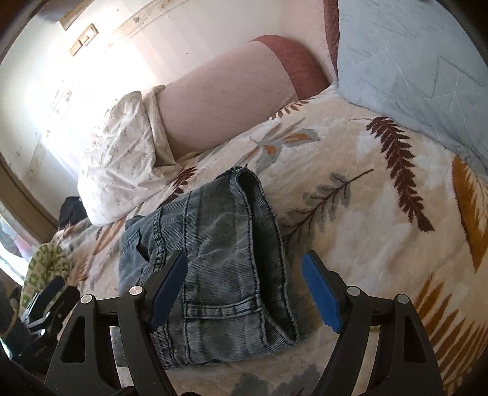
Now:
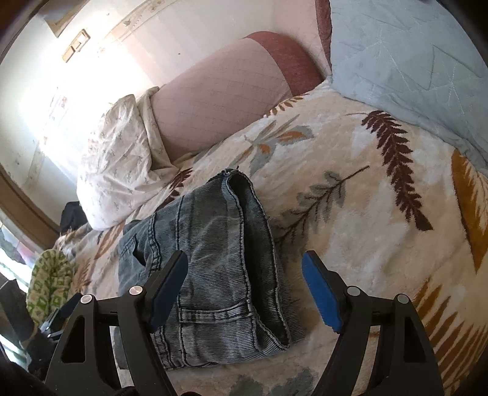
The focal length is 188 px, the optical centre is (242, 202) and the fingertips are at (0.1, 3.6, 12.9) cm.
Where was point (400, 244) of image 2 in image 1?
[404, 243]
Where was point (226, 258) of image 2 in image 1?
[235, 253]
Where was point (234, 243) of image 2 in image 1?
[243, 239]
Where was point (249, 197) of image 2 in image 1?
[257, 195]
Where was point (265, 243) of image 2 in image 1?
[273, 239]
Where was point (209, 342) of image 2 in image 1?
[215, 338]
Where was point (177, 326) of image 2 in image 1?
[182, 322]
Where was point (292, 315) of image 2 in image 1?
[299, 310]
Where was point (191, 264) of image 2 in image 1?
[199, 259]
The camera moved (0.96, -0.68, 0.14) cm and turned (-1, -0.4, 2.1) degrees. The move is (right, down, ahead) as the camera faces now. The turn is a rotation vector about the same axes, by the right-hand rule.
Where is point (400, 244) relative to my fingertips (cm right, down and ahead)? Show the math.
Match in image 1: (404, 243)
Lens distortion: too large to triangulate
Depth by eye ≈ 11.3 cm
Right of the camera ≈ 13.4 cm
Down from the camera ≈ 3.5 cm
From the fingertips = (right, down, depth) - fingertips = (13.4, 3.5, 11.3) - (0.1, 3.6, 12.9) = (13.3, -0.1, -1.6) cm
Between the fingers? no
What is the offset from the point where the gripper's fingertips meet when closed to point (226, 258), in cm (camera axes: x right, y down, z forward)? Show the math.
Match in image 1: (235, 253)
Lens distortion: small
With the camera's turn undone = (235, 253) rotated by (1, 0.4, -2.1) degrees = (238, 250)
Parallax in x = 238 - 226 = 12 px
Pixels from centre = 238 - 242 = -4 px
Depth = (focal length * move right - pixels from centre * move ahead) / parallax = (188 * 0.96 - (-4) * 0.14) / 12 = (180.48 - (-0.56)) / 12 = 181.04 / 12 = 15.1 cm
Right of the camera = (x - centre x) * depth / focal length = (226 - 242) * 15.1 / 188 = -1.3 cm
Down from the camera = (y - centre y) * depth / focal length = (258 - 202) * 15.1 / 188 = 4.5 cm
From the fingertips = (right, down, depth) - fingertips = (-1.3, 4.5, 15.1) - (0.1, 3.6, 12.9) = (-1.4, 0.9, 2.2) cm
Between the fingers? no
